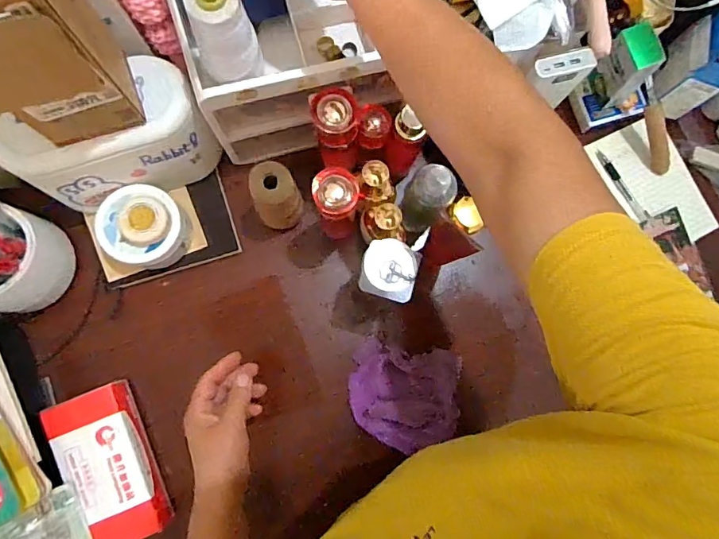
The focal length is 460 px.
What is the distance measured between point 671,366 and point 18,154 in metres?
0.581

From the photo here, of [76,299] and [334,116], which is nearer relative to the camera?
[334,116]

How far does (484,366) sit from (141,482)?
0.441 m

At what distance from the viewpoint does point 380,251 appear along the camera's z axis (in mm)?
483

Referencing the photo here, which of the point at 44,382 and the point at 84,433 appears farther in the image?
the point at 44,382

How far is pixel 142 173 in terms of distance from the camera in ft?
1.817

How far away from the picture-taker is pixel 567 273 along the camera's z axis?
0.262 meters

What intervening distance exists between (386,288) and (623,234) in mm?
257

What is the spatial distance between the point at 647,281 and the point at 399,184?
405 mm

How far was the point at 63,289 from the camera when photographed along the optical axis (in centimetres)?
59.3

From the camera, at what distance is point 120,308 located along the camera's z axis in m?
0.621

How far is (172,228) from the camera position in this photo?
0.558m

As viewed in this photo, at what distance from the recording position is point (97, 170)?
1.722ft

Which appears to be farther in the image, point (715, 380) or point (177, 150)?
point (177, 150)

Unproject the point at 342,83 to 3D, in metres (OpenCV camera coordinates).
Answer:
(-0.017, -0.203, 0.504)

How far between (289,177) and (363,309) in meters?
0.195

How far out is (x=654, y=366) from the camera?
0.723ft

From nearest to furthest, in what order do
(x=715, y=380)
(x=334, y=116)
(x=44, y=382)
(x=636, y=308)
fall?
1. (x=715, y=380)
2. (x=636, y=308)
3. (x=334, y=116)
4. (x=44, y=382)

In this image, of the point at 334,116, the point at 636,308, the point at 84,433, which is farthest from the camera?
the point at 84,433

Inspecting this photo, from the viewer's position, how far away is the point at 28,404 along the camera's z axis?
58.4cm

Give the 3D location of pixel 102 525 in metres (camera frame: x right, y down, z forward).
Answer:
(-0.287, 0.288, 0.537)

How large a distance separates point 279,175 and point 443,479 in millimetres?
360

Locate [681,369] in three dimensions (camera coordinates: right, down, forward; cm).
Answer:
(15.7, 4.9, 21.4)
